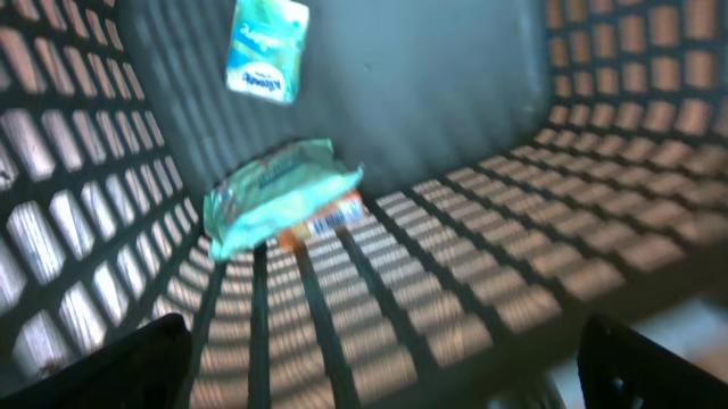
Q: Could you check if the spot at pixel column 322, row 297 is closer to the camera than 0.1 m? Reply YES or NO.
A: NO
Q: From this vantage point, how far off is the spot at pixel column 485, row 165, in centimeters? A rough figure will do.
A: 35 cm
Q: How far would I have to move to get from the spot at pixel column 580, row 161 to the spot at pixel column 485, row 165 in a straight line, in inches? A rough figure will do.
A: 3 in
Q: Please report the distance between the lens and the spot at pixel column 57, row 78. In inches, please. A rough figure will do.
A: 7 in
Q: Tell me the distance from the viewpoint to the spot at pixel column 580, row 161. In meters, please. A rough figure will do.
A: 0.30 m
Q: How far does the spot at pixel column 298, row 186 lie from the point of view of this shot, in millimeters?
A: 279 mm
